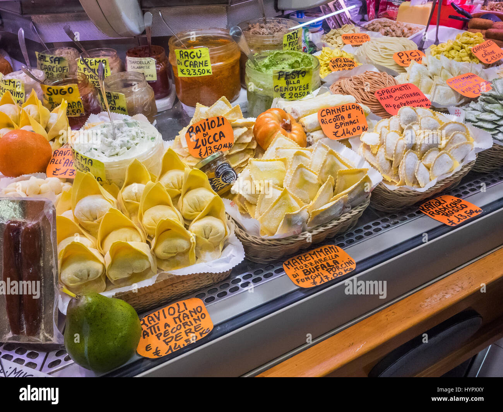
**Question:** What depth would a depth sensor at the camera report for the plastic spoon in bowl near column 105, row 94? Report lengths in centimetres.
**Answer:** 74.6

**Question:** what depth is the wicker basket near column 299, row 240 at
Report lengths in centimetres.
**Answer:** 70.3

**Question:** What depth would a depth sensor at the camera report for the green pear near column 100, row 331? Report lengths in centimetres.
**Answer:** 56.5

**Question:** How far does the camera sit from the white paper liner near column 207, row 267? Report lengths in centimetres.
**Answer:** 66.3

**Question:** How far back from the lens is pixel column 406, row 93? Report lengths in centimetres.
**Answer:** 100.4

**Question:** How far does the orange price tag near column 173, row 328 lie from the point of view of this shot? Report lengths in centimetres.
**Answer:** 64.4

